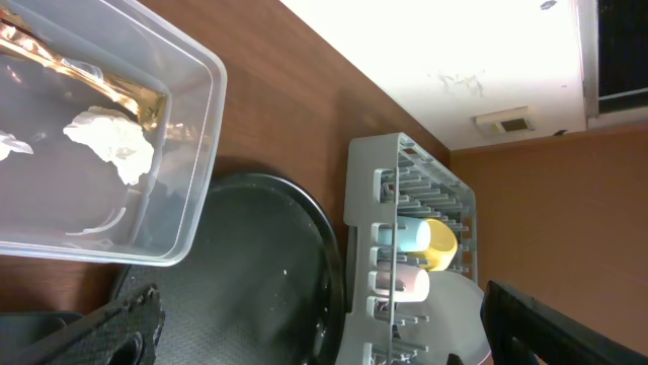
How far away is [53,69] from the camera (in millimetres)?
269

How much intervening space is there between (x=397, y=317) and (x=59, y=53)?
564 mm

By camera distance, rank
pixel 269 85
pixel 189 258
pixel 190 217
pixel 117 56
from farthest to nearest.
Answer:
pixel 269 85 → pixel 189 258 → pixel 117 56 → pixel 190 217

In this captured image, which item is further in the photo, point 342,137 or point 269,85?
point 342,137

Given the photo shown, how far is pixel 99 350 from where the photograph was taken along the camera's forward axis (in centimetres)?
7.0

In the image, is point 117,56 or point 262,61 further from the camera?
point 262,61

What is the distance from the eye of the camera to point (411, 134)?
0.874 metres

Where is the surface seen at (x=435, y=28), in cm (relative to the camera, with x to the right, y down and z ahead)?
(19.2, -26.6, 56.4)

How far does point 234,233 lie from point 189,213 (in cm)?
15.3

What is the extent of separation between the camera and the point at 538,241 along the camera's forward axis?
0.905m

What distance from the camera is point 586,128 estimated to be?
34.78 inches

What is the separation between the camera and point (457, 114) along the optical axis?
0.852 meters

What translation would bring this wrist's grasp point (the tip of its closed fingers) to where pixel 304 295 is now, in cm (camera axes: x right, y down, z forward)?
(-3.0, 13.7, 40.7)

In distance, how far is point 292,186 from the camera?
1.556 ft

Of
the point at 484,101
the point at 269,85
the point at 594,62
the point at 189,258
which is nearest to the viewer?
the point at 189,258

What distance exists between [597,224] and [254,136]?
89.9 cm

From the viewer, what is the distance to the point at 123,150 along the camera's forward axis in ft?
0.974

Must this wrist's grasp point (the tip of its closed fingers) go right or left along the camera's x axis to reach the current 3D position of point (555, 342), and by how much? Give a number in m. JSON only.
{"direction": "right", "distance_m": 0.048}

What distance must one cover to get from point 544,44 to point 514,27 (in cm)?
8.1

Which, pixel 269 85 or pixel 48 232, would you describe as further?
pixel 269 85

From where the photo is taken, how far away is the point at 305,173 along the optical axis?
1.758ft

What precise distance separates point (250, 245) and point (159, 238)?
0.160 m

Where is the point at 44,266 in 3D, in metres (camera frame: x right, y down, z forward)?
(-0.233, 0.069, 0.270)

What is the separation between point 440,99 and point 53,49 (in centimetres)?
73.6

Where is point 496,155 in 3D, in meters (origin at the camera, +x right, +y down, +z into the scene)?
(0.540, -0.087, 1.028)

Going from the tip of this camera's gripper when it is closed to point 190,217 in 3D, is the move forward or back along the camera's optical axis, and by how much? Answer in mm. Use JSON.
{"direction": "forward", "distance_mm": 170}

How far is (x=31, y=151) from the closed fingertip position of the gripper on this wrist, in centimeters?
27.6
